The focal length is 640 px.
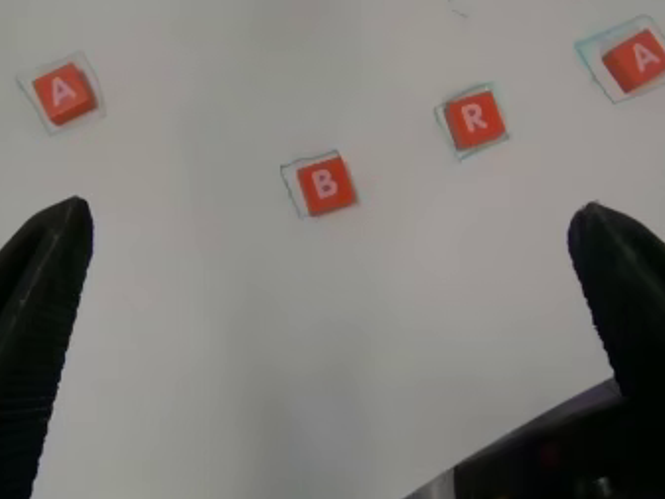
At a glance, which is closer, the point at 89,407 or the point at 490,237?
the point at 89,407

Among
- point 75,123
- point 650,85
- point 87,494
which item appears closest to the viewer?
point 87,494

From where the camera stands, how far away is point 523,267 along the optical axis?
1.379ft

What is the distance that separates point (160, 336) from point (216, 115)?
14.9 cm

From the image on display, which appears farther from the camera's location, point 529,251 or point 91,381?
point 529,251

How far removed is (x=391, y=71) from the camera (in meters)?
0.429

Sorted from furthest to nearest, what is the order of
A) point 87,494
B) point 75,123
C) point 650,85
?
point 650,85 > point 75,123 > point 87,494

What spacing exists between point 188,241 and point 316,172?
0.094 meters

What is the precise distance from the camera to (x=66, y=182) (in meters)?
0.405

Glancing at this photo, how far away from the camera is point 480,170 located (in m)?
0.425

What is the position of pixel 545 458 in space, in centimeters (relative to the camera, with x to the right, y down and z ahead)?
(13.3, 13.1, 41.3)

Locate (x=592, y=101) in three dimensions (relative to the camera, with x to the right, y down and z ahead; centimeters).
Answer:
(17.2, -9.8, 43.7)

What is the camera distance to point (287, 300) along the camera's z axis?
1.333ft

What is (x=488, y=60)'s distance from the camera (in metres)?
0.434

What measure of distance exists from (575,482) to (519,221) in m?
0.168

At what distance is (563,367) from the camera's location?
0.415 meters

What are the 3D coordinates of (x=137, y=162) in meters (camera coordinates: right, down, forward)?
(-0.129, -0.057, 0.410)

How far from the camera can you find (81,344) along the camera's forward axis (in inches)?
15.48

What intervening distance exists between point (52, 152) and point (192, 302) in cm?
13.7

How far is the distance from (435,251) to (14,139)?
0.287m

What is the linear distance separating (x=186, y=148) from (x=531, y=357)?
25.9cm

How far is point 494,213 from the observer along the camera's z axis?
42.3 centimetres

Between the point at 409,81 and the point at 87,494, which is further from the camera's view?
the point at 409,81
